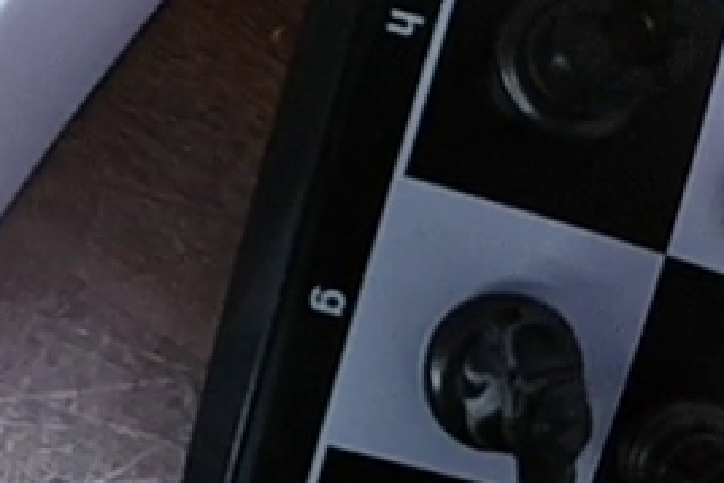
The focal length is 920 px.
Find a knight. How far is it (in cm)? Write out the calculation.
Location: (506, 373)
Endpoints: (476, 446), (570, 327)
Apparent size = √((570 - 476)² + (446 - 327)²) = 152 px
True size ≈ 1.6 cm
Depth = focal length × true size / apparent size = 920 × 1.6 / 152 = 9.7 cm
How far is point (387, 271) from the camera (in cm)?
10.1
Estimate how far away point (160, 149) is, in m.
0.113
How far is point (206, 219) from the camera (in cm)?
11.5
